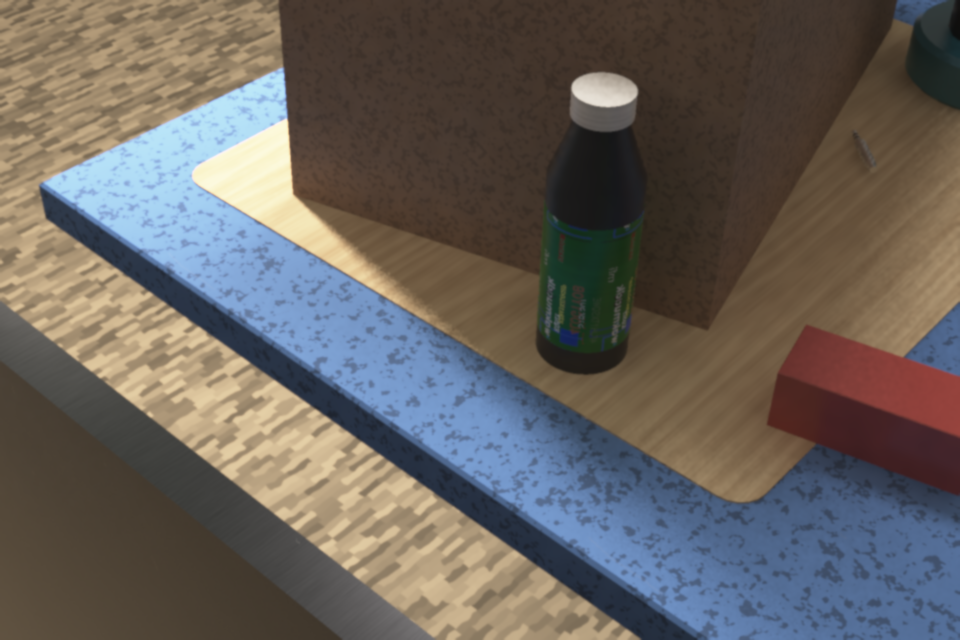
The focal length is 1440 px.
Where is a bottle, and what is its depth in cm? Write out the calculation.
Position in the image: (592, 230)
Edges: (543, 220), (641, 227)
Size in the image = √((641 − 543)² + (227 − 220)²) = 98 px
Physical size ≈ 4.7 cm
Distance = focal length × physical size / size in the image = 1440 × 4.7 / 98 = 69.1 cm
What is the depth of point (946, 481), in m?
0.671
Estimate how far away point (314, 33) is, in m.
0.769
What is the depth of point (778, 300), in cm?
78.3
